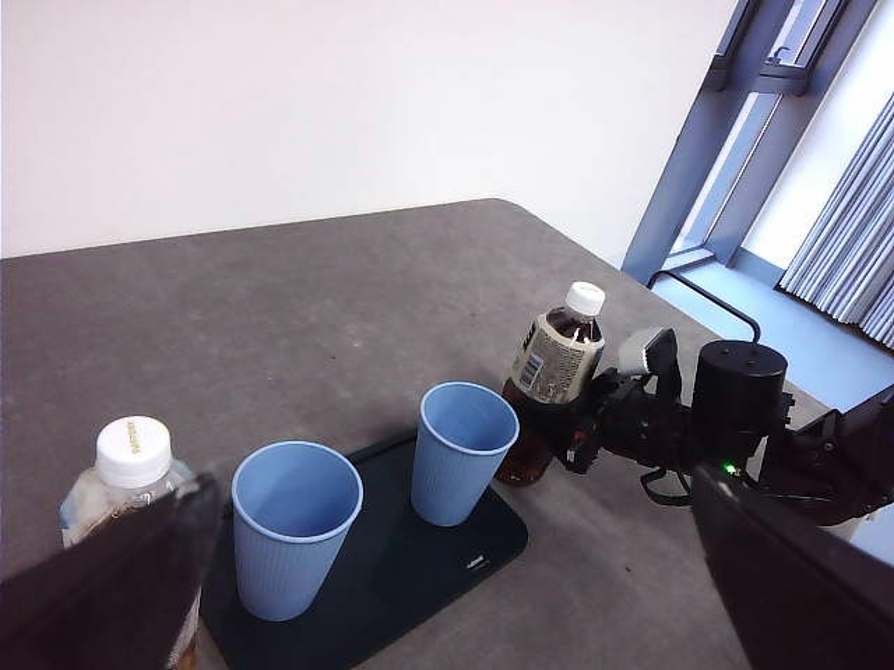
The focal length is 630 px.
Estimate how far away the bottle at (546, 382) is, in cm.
56.7
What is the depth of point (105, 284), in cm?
71.7
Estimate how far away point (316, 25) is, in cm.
79.6
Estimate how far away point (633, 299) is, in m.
1.045
